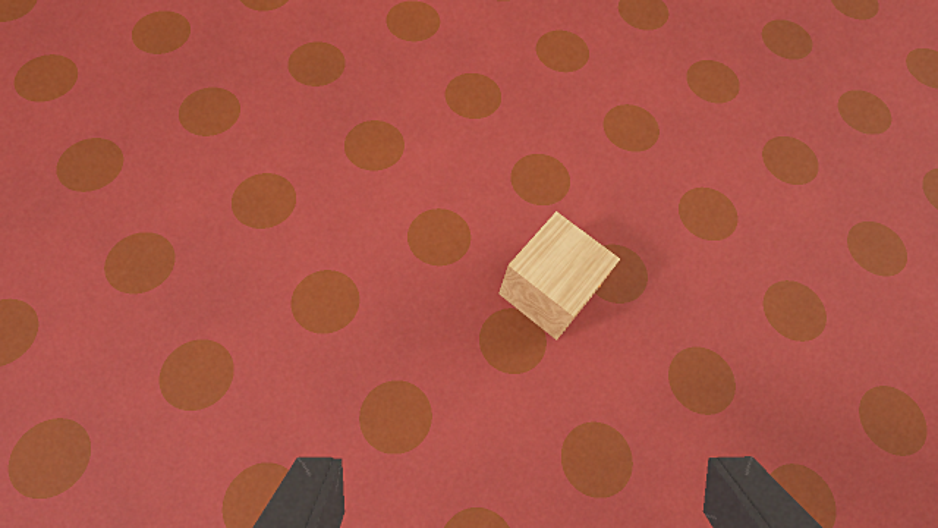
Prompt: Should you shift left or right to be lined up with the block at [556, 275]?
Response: right

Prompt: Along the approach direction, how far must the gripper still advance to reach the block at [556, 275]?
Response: approx. 10.7 cm

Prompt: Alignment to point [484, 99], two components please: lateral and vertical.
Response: left by 0.2 cm, up by 7.2 cm

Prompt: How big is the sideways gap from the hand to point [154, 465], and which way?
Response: left by 11.3 cm

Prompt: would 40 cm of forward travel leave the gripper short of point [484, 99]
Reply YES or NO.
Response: NO

